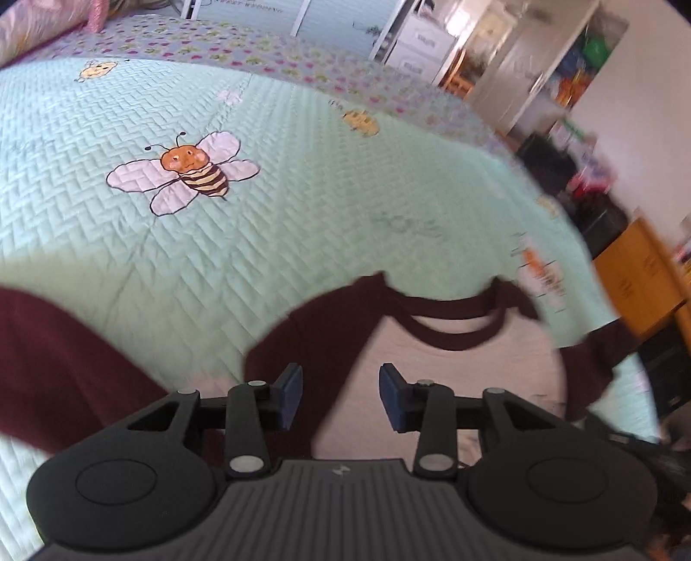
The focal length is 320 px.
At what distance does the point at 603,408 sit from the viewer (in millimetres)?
364

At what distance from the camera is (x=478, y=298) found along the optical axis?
351 mm

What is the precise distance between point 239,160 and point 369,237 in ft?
0.61

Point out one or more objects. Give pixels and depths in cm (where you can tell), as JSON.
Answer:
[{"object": "bed", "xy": [259, 225], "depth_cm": 30.4}, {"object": "shirt", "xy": [454, 380]}, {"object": "maroon collar", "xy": [449, 319], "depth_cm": 31.0}]

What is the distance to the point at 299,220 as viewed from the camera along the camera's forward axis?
1.085 ft

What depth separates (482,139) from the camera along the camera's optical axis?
892mm

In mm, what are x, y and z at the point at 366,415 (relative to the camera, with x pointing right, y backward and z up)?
(20, -221, -88)

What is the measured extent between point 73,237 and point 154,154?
0.498 ft

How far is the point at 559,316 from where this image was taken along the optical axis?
17.52 inches

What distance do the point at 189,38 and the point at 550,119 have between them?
2392mm

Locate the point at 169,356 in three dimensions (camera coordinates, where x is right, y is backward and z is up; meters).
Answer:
(-0.116, -0.195, -0.043)

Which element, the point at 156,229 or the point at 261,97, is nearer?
the point at 156,229

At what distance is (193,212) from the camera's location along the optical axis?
0.28 metres

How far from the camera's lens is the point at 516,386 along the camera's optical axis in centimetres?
26.7

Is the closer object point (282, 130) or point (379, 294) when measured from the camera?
point (379, 294)

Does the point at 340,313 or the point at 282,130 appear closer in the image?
the point at 340,313

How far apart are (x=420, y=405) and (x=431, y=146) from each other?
0.66 m

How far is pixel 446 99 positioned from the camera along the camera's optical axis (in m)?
1.08
